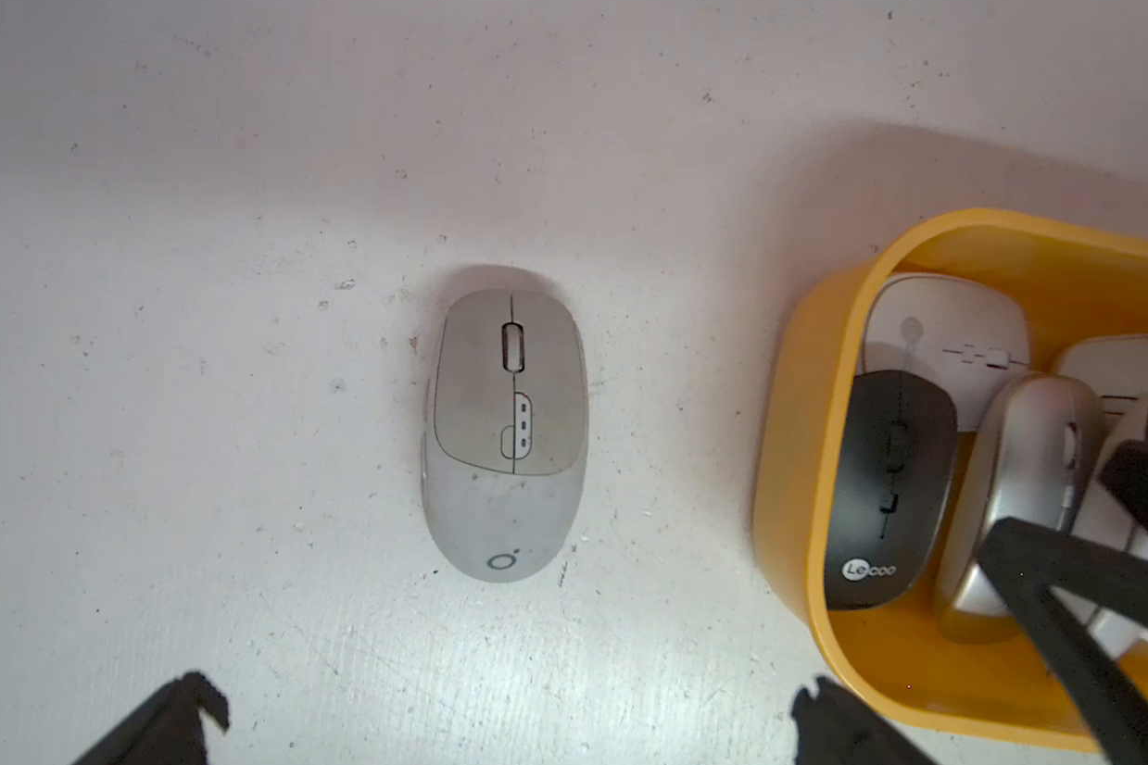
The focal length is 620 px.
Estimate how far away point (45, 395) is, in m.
0.244
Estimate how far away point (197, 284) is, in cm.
24.8
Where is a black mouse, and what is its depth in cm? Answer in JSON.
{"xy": [896, 461], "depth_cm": 22.4}
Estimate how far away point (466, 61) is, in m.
0.255
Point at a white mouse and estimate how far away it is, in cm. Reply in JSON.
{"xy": [507, 404], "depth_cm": 22.6}
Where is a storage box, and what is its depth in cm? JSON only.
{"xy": [1093, 283], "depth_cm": 22.8}
